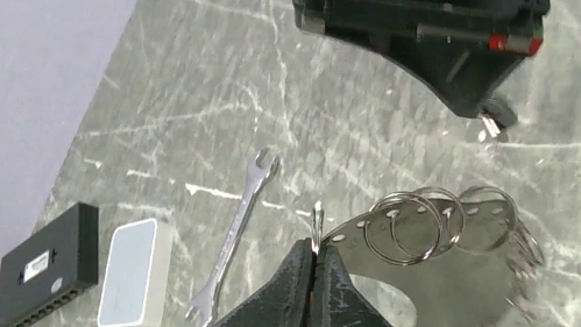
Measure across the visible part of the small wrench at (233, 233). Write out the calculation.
Actual size ≈ 14.5 cm
Edge pixels: (198, 316), (263, 167)
Apparent size = √((263 - 198)² + (316 - 167)²) = 163 px
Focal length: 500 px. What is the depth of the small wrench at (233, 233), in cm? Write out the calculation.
Depth = focal length · actual size / apparent size = 500 · 14.5 / 163 = 44.5 cm
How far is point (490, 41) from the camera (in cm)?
19.4
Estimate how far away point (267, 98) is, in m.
0.496
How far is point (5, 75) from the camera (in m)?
0.612
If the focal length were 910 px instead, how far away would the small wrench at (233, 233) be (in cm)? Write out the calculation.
Depth = focal length · actual size / apparent size = 910 · 14.5 / 163 = 81.0 cm
